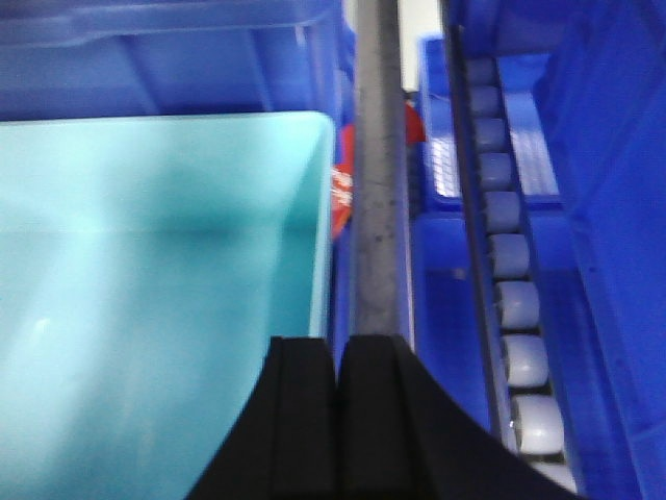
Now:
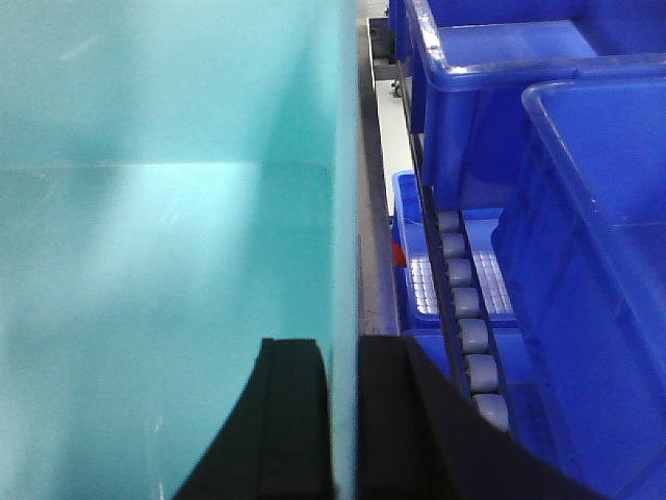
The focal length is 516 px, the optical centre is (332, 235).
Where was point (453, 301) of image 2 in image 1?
[478, 171]
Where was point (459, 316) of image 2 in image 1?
[485, 188]
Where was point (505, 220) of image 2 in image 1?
[554, 65]
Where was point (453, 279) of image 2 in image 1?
[480, 144]
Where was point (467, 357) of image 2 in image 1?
[492, 238]
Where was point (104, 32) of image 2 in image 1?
out of view
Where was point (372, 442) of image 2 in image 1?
on the gripper
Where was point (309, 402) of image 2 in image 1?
on the gripper
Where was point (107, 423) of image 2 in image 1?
out of view
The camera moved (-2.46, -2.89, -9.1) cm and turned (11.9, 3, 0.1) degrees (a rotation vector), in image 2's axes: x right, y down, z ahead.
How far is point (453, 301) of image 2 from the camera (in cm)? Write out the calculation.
Match in image 1: (478, 171)
Lens distortion: small
Corrected for the turn = (478, 171) rotated by (-11.9, -3, -0.1) degrees = (449, 279)
Parallax in y = 279 - 301 = -22 px
Pixels from centre = 279 - 235 = 44 px
Depth = (focal length * move down - pixels from centre * move ahead) / parallax = (516 * (-2.89) - 44 * (-9.1)) / (-22) = (-1491.24 - (-400.4)) / (-22) = -1090.84 / (-22) = 49.6 cm
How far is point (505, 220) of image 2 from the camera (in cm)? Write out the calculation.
Match in image 1: (554, 65)
Lens distortion: small
Corrected for the turn = (554, 65) rotated by (-11.9, -3, -0.1) degrees = (514, 180)
Parallax in y = 180 - 220 = -40 px
Pixels from centre = 180 - 235 = -55 px
Depth = (focal length * move down - pixels from centre * move ahead) / parallax = (516 * (-2.89) - (-55) * (-9.1)) / (-40) = (-1491.24 - 500.5) / (-40) = -1991.74 / (-40) = 49.8 cm
